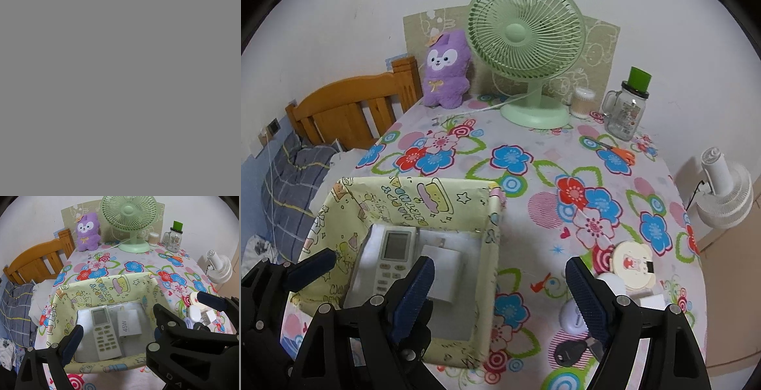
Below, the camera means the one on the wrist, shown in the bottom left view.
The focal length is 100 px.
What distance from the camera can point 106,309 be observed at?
8.36 inches

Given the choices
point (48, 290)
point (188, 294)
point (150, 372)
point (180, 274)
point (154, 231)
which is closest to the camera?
point (150, 372)

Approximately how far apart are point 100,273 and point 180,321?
1.009 ft

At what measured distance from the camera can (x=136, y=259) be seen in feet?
1.276

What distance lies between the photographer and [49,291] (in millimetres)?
382

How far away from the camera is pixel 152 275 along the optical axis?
17.9 cm

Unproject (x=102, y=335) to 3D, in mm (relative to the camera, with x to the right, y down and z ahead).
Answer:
(-34, 83, 174)

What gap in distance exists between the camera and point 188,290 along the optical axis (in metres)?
0.275

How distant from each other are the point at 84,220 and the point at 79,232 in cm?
7.3

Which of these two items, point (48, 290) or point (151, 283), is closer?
point (151, 283)

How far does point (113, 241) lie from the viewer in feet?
1.732

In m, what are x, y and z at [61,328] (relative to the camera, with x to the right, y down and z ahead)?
(-0.103, 0.061, 0.141)

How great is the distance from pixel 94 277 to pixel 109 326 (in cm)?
19.3

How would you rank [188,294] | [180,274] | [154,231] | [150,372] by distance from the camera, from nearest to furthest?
[150,372]
[188,294]
[180,274]
[154,231]

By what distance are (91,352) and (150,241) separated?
575 millimetres

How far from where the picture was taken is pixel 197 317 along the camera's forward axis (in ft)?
0.640

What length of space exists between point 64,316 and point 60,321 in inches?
0.81

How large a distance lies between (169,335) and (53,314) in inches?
6.50

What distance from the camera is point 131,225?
12.01 inches

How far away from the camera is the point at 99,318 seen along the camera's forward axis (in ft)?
0.648

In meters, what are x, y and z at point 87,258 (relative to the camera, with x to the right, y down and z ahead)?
(-0.148, -0.164, 0.415)

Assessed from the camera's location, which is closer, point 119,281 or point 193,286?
point 119,281

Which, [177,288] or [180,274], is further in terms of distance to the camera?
[180,274]
